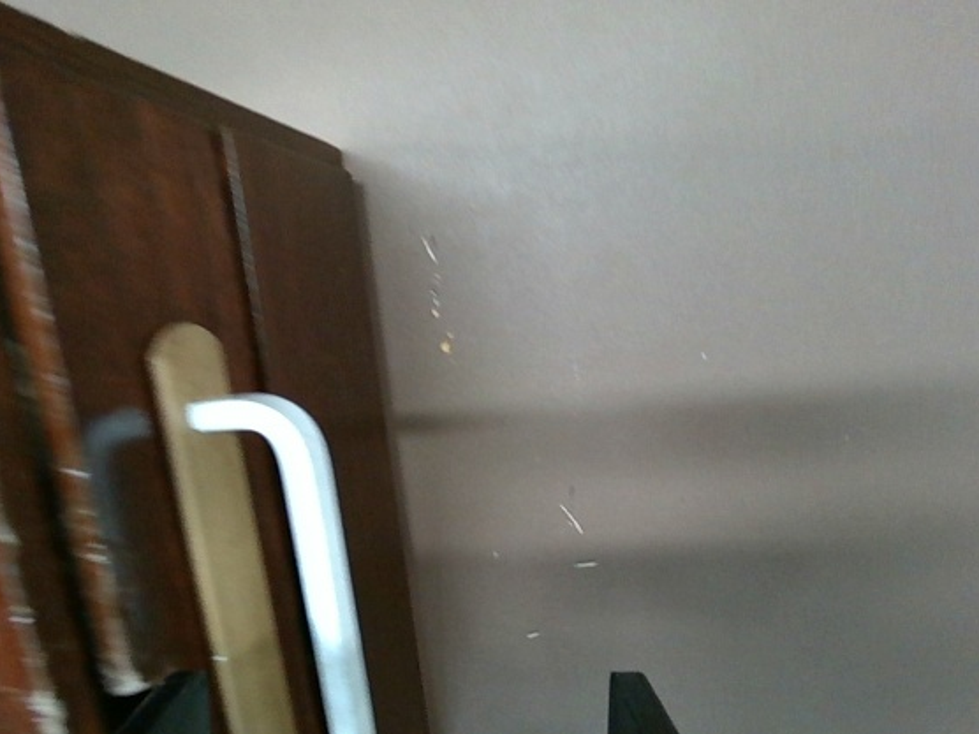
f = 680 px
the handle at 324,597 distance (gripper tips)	33 millimeters
